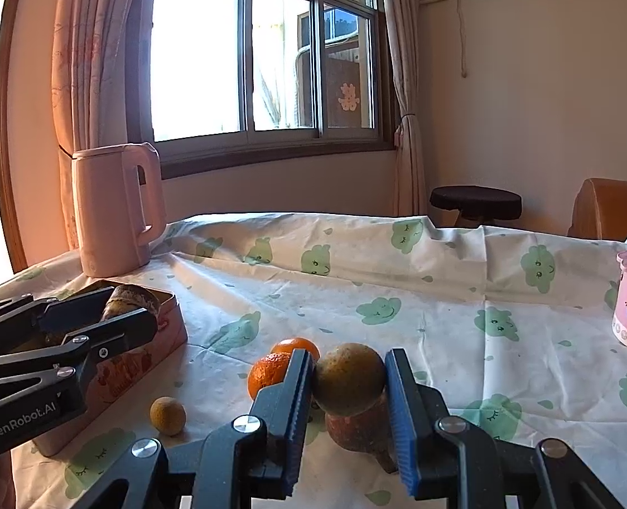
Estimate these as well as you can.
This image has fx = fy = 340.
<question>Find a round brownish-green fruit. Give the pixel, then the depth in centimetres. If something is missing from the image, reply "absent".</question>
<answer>348,378, 10.6 centimetres</answer>
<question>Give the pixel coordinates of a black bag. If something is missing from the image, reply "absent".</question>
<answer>absent</answer>
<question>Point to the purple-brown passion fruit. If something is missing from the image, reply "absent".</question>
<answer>358,435</answer>
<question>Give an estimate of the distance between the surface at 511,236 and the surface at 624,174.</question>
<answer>About 212.8 centimetres</answer>
